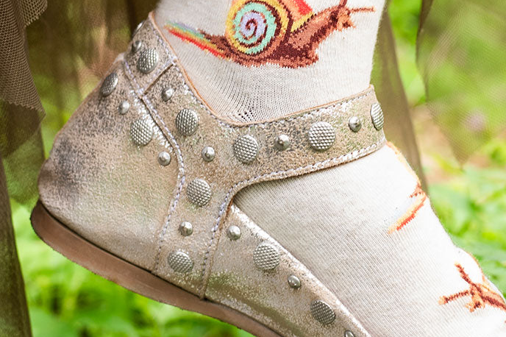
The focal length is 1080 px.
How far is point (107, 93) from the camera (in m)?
0.403
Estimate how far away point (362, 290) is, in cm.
38.9
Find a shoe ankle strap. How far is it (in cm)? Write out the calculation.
Pixel: (230, 151)
Endpoints: (137, 143), (382, 133)
Apparent size = sqrt((382 - 137)^2 + (143 - 133)^2) = 245 px
Physical size ≈ 8.8 cm
Distance = focal length * physical size / apparent size = 1080 * 8.8 / 245 = 38.8 cm
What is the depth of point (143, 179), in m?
0.396
